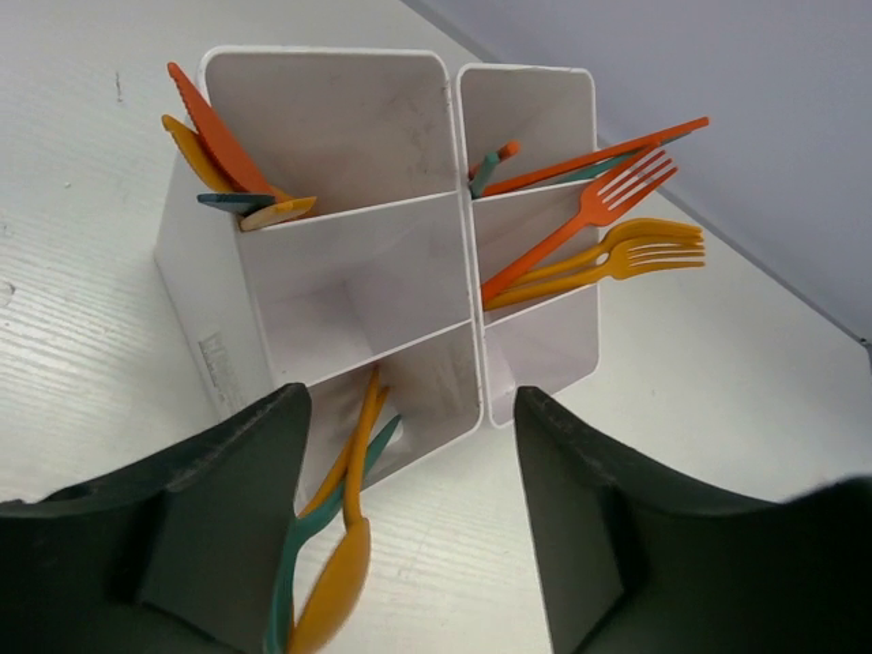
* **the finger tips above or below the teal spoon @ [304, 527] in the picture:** above
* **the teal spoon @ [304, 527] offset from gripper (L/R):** 3 cm to the left
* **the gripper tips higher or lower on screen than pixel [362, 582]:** higher
